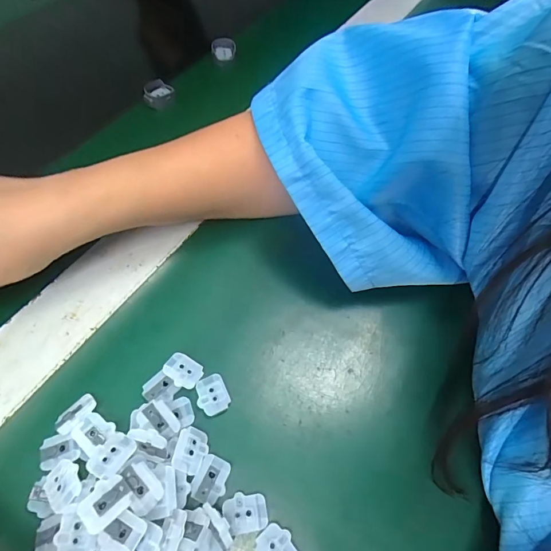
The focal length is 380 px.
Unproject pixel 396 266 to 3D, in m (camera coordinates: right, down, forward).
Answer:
(0.073, -0.005, 0.230)

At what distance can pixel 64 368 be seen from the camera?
0.22 m

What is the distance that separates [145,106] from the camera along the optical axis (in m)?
0.36

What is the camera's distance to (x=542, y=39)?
16.2 cm

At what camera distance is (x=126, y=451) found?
0.18 meters

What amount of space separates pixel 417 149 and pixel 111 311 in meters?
0.20

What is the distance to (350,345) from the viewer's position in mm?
238

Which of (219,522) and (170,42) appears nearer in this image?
(219,522)

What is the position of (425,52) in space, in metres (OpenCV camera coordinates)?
(0.078, -0.115, 0.196)

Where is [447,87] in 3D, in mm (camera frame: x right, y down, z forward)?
(86, -94, 191)

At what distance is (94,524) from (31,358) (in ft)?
0.35

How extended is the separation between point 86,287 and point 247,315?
10.7cm

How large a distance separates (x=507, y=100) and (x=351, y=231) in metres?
0.10

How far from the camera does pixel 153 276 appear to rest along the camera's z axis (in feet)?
0.84

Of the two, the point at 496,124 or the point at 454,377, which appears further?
the point at 454,377

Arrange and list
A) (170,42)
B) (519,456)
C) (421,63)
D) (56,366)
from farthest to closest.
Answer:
(170,42)
(56,366)
(421,63)
(519,456)

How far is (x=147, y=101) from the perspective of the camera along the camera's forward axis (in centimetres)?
35.6

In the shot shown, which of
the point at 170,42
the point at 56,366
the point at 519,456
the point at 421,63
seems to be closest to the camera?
the point at 519,456

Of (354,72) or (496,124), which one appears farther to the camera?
(354,72)

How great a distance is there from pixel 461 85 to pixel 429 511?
8.52 inches

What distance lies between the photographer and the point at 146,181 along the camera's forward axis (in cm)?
22.0

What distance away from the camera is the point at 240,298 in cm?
25.2

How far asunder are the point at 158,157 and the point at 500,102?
0.603 feet
